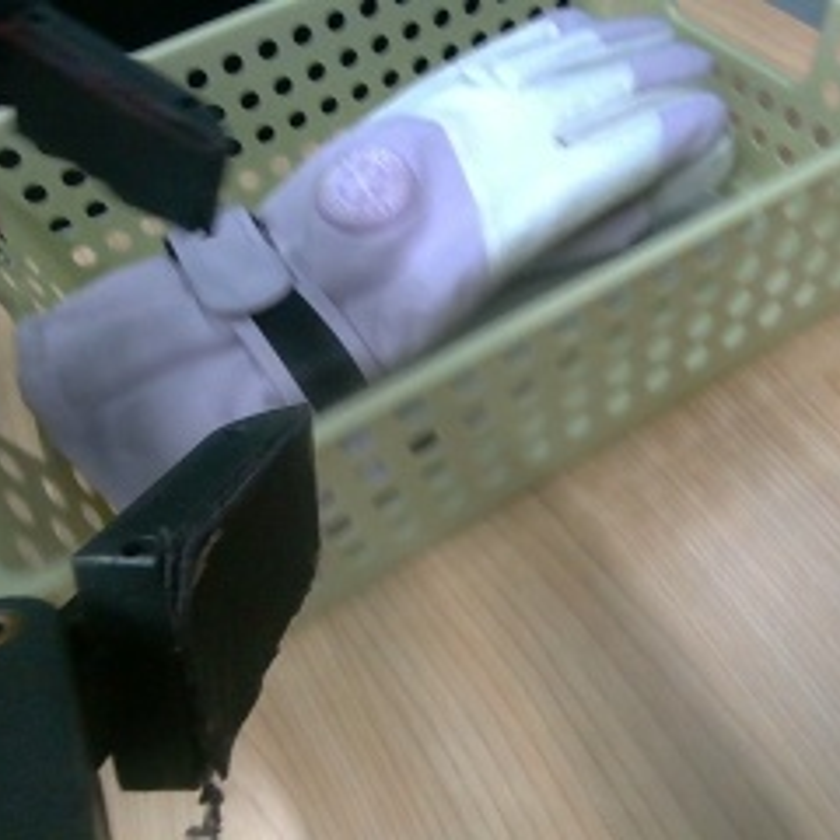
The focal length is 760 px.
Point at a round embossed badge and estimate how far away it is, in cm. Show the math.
Location: (369, 183)
Edge pixels: (320, 187), (411, 187)
Size in the image = 411 - 320 = 91 px
Actual size ≈ 2.9 cm
Depth = focal length · actual size / size in the image = 760 · 2.9 / 91 = 24.2 cm
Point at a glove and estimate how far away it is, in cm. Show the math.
Location: (533, 141)
Edge pixels: (46, 429), (704, 56)
Size in the image = √((704 - 46)² + (429 - 56)²) = 756 px
Actual size ≈ 24.4 cm
Depth = focal length · actual size / size in the image = 760 · 24.4 / 756 = 24.5 cm
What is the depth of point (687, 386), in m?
0.250
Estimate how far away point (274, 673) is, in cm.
22.2
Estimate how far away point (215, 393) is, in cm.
20.4
